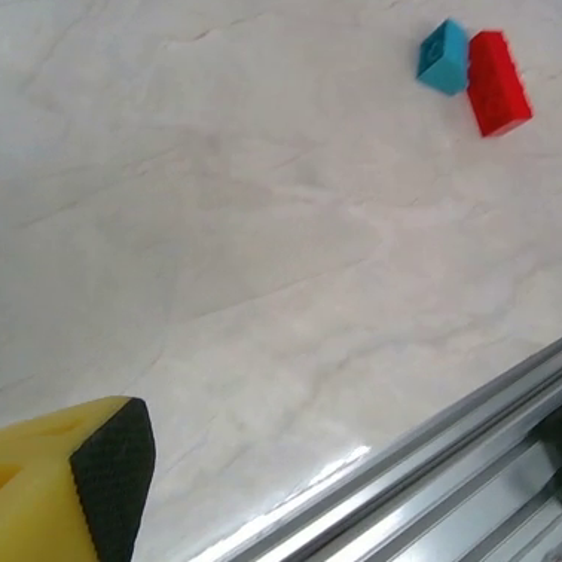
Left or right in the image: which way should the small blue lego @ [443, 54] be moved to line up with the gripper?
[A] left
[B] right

A

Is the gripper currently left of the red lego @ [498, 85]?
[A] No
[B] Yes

B

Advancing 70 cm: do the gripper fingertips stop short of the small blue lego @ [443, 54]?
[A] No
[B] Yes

A

